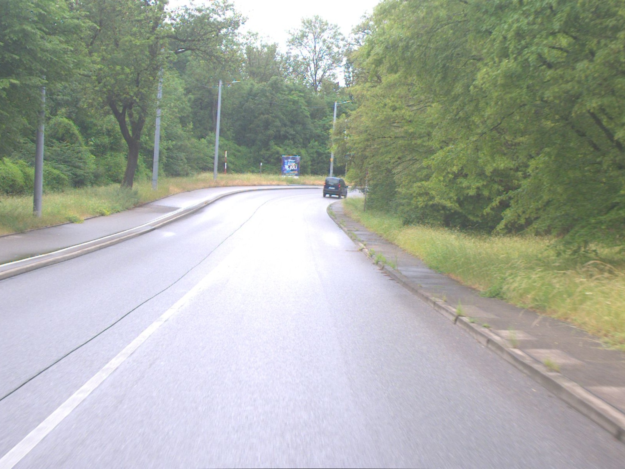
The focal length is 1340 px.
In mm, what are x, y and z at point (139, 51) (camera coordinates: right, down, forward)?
(-8452, -8886, 65247)

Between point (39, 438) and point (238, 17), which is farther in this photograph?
point (238, 17)

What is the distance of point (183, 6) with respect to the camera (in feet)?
227

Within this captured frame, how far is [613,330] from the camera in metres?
15.7

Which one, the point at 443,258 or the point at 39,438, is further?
the point at 443,258

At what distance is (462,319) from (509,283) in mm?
4782

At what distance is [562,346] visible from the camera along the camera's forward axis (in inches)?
567

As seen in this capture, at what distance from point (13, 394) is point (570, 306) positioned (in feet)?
32.0

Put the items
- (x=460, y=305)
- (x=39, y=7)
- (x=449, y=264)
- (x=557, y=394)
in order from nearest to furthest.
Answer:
1. (x=557, y=394)
2. (x=460, y=305)
3. (x=449, y=264)
4. (x=39, y=7)

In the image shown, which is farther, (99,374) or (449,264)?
(449,264)

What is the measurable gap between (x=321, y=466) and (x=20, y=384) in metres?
4.27

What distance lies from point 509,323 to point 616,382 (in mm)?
5727

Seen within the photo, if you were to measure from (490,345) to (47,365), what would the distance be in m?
5.18

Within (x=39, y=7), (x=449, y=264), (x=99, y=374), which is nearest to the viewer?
(x=99, y=374)

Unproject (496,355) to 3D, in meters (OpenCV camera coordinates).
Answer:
(1.99, 1.29, 14.46)

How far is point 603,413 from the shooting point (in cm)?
982

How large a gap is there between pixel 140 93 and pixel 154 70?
165cm

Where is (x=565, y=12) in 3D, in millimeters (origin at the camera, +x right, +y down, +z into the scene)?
(4470, -3891, 23650)

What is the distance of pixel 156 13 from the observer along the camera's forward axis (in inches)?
2574

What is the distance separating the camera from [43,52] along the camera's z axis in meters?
39.6

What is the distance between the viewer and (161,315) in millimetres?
18212

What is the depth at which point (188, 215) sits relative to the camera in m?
59.7

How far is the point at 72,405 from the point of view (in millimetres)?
10303
